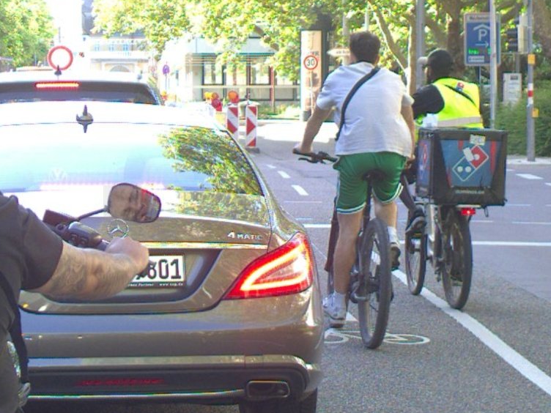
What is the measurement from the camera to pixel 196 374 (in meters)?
9.44

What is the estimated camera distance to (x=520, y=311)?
17267 millimetres

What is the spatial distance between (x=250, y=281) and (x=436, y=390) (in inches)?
133

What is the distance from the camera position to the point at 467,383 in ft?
42.9

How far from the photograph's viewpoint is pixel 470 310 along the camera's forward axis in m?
17.2

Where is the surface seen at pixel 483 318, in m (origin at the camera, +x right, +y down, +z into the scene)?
(1.37, 0.74, 16.65)

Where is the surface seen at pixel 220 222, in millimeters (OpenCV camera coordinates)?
(-215, 62, 9780)

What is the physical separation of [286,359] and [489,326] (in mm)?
6573

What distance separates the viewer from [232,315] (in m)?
9.47

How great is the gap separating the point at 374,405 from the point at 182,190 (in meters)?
2.44

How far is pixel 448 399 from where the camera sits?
1233 cm

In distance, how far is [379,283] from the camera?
581 inches

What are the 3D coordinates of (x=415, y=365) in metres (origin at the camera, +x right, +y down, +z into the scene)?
(0.77, 0.86, 13.82)

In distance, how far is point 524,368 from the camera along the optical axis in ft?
45.2

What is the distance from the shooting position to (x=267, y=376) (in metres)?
9.61
